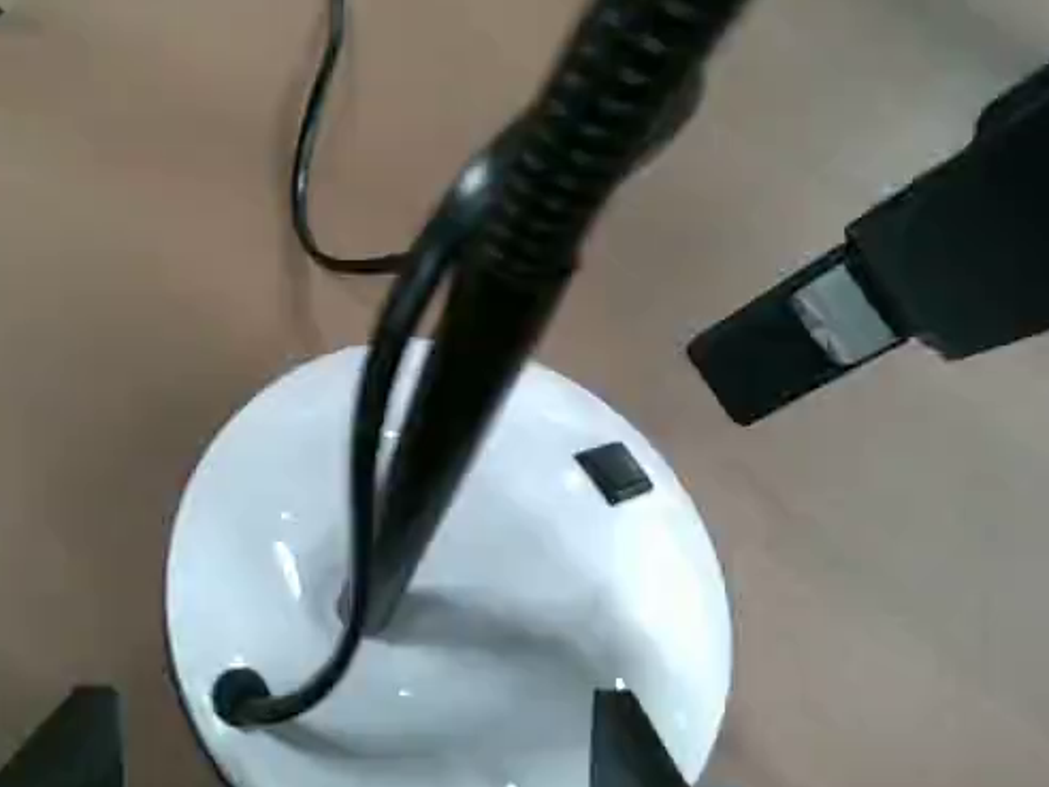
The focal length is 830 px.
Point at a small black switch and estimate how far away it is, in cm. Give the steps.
Pixel: (615, 470)
Endpoints: (595, 446), (634, 498)
Apparent span = sqrt((634 - 595)^2 + (498 - 446)^2) = 65 px
Real span: about 1.7 cm
Distance from the camera = focal length * real span / apparent span = 830 * 1.7 / 65 = 21.7 cm
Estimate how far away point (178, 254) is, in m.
0.242
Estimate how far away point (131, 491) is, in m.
0.202
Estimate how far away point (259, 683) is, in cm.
17.5
